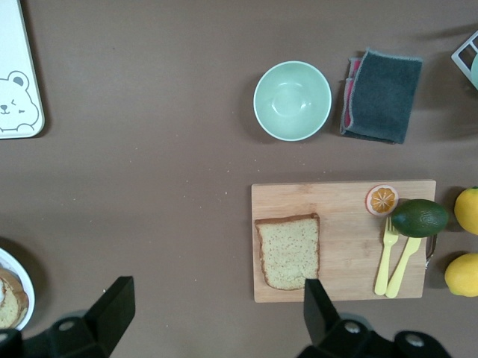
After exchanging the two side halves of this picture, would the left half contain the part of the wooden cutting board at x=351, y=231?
yes
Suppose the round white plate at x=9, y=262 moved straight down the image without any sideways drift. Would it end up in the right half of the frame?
no
